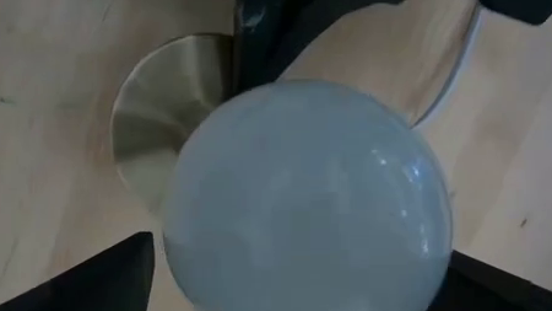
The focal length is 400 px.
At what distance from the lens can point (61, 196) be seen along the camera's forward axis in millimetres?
195

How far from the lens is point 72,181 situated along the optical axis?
0.195 metres

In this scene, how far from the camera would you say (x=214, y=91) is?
0.684 ft

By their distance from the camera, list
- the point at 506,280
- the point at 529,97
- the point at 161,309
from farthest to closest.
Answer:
the point at 529,97
the point at 161,309
the point at 506,280

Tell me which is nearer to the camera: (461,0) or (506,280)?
(506,280)

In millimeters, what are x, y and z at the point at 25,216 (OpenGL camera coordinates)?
(-129, -31, -191)

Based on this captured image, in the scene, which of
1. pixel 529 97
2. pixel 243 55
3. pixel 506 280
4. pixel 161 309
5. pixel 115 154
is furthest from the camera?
pixel 529 97

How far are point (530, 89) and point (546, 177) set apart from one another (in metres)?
0.068

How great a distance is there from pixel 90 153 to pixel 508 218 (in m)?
0.284

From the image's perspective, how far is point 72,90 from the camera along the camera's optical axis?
187 mm

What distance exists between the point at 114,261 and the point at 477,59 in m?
0.252

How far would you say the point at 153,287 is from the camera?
0.224 m

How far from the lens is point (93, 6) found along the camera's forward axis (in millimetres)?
183

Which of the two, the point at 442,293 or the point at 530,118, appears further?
the point at 530,118

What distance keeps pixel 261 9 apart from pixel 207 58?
55 mm

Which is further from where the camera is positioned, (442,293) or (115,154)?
(115,154)

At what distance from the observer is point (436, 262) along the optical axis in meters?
0.084

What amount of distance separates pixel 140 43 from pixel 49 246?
0.380 ft

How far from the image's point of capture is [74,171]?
0.195 metres

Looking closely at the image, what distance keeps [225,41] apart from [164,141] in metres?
0.060

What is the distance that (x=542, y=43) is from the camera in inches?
10.81

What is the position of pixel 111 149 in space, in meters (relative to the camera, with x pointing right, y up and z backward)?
(-0.085, 0.003, -0.198)

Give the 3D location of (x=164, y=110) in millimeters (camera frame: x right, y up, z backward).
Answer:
(-58, 23, -203)
